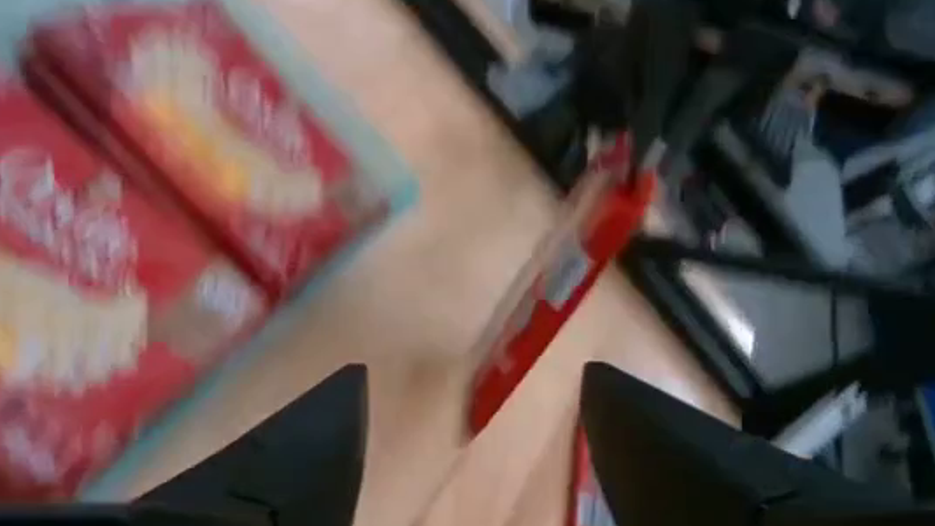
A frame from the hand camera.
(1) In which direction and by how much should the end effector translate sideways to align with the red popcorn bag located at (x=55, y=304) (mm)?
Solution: Left by 133 millimeters
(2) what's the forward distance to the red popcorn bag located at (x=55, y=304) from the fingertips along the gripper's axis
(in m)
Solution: Around 0.078 meters
